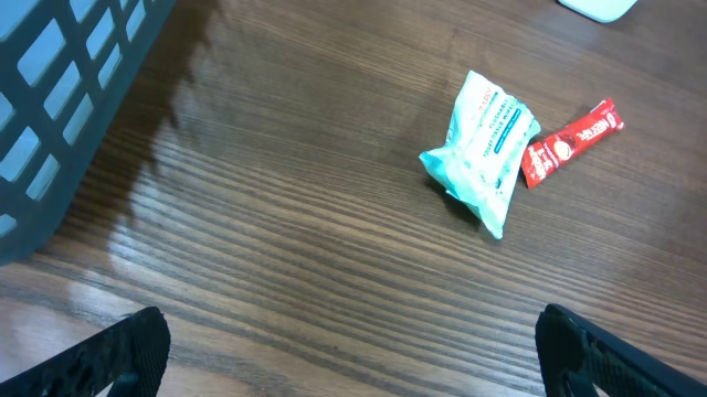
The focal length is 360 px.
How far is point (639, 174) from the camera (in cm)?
34.8
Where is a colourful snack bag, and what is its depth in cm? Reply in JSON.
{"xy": [475, 164], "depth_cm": 25.8}
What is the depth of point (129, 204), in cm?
21.8
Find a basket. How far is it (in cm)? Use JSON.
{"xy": [74, 42], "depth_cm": 15.2}
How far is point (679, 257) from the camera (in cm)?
31.7
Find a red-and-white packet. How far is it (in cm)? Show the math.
Location: (550, 152)
Edges: (561, 129), (577, 153)
Size in the image = sqrt((577 - 561)^2 + (153 - 129)^2) = 29 px
True size: about 2.6 cm
Depth = focal length * true size / size in the image = 360 * 2.6 / 29 = 32.3 cm
